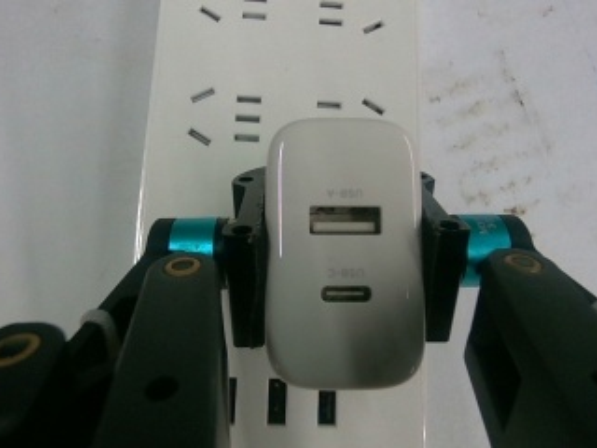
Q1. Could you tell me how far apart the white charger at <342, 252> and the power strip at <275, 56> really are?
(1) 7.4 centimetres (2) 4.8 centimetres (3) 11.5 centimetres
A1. (1)

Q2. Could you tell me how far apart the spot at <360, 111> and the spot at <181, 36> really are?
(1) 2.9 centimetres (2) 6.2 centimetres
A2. (2)

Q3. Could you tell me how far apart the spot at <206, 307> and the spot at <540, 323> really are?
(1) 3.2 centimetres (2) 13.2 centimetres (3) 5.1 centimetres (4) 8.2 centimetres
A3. (3)

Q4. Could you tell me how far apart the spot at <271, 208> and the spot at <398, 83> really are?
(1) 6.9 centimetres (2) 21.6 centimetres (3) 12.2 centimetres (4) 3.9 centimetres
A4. (1)

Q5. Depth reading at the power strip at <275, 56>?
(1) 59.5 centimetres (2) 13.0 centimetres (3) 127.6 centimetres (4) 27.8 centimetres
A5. (2)

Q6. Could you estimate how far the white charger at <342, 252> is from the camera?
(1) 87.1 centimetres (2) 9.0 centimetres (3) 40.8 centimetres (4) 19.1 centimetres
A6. (2)

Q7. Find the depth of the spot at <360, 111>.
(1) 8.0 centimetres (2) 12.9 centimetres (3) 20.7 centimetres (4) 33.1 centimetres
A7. (2)

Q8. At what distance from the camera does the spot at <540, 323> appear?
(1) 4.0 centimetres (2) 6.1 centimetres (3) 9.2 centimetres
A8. (2)

